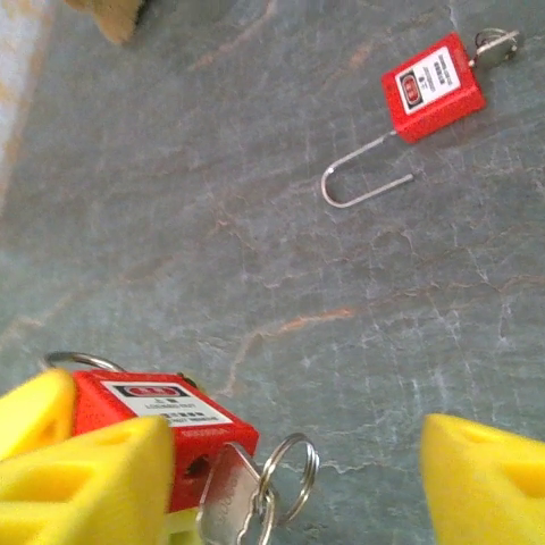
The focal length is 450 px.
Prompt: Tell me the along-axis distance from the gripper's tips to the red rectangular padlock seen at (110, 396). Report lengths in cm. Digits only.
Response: 2.2

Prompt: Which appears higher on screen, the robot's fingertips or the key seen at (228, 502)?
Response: the robot's fingertips

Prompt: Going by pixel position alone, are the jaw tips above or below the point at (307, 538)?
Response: above

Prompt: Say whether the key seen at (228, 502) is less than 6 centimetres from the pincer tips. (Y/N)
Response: Y

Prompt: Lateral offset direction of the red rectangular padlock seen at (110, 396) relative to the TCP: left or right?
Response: left

